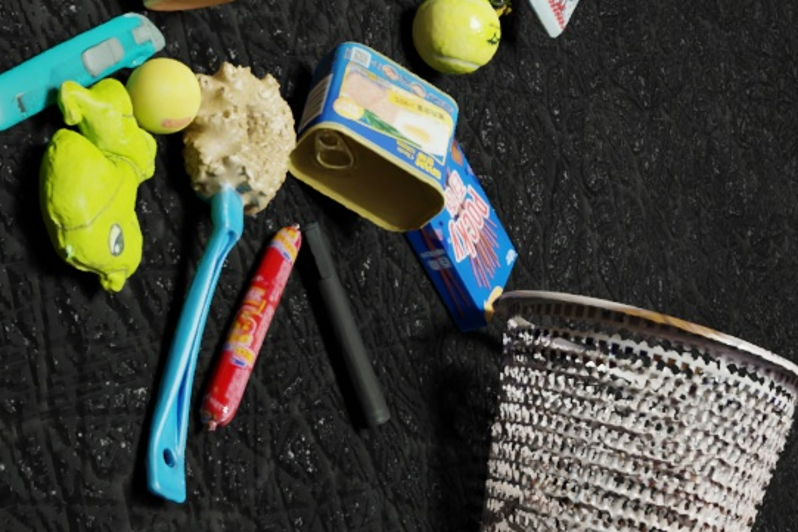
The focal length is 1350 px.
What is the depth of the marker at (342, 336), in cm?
82.7
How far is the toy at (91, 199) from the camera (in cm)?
66.7
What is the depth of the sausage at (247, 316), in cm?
75.7
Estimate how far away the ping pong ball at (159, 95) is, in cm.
71.9
